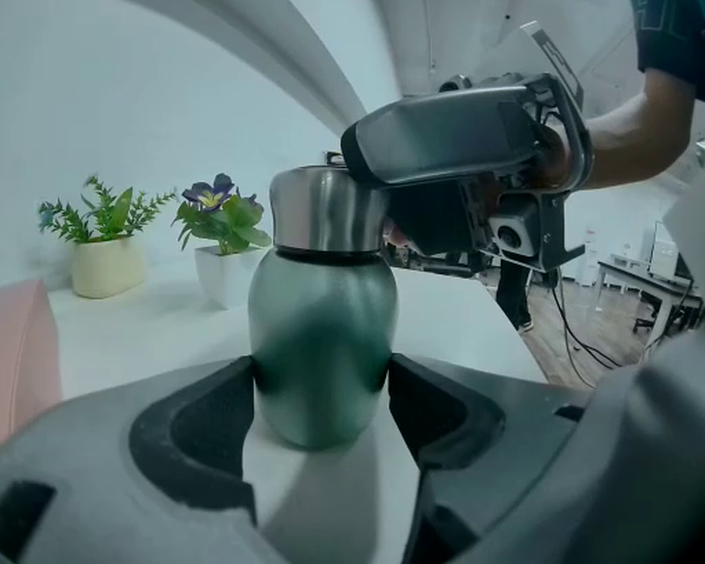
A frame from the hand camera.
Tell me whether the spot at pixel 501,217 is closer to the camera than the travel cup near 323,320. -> No.
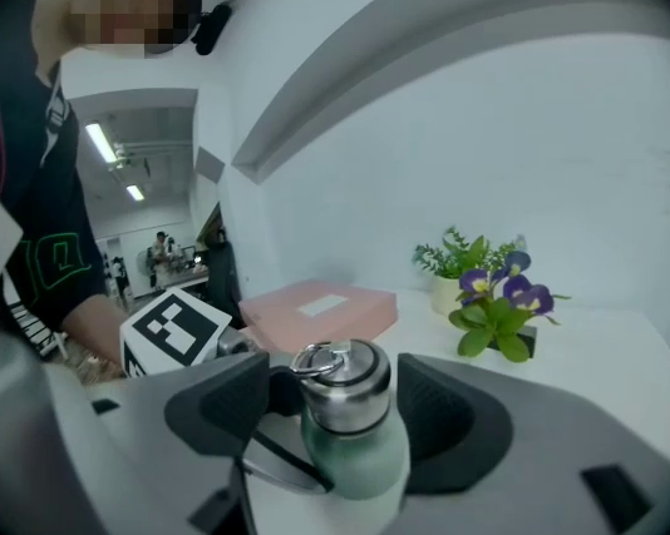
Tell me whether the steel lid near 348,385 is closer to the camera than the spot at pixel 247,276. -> Yes.
